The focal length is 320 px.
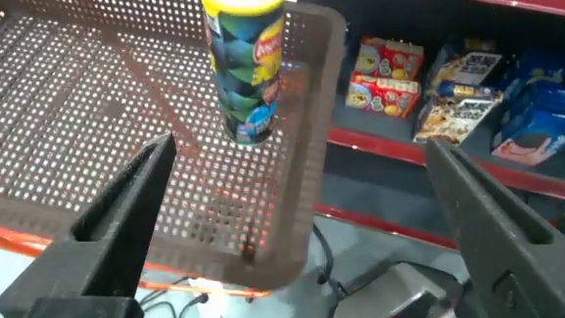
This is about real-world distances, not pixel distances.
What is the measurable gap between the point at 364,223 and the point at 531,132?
1.921 ft

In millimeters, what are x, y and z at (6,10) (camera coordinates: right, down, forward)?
(-424, -229, 479)

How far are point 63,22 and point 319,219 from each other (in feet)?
3.099

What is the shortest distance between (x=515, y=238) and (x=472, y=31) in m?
0.828

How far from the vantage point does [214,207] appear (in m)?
0.361

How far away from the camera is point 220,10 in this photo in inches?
8.89

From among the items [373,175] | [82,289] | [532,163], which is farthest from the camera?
[373,175]

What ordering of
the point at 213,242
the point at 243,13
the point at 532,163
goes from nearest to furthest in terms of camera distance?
the point at 243,13
the point at 213,242
the point at 532,163

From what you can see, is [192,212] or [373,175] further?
[373,175]

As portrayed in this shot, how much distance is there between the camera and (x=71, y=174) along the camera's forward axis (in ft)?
1.210

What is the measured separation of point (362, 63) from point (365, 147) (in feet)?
0.695

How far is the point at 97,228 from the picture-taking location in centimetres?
8.5

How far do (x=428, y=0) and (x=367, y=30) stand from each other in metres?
0.144

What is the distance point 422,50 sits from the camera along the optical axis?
78.0cm

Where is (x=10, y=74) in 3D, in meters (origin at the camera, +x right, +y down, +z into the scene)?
(-0.377, -0.116, 0.429)

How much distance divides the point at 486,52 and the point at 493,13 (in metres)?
0.092

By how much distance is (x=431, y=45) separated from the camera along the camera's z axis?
2.614 ft

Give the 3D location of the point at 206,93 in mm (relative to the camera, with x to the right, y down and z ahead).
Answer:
(-104, -89, 435)

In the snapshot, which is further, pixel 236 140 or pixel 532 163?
pixel 532 163

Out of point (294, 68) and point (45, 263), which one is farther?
point (294, 68)

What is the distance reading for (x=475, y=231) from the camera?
9.6 cm

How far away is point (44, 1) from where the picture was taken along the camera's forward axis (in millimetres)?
472

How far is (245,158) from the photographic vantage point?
0.394 metres
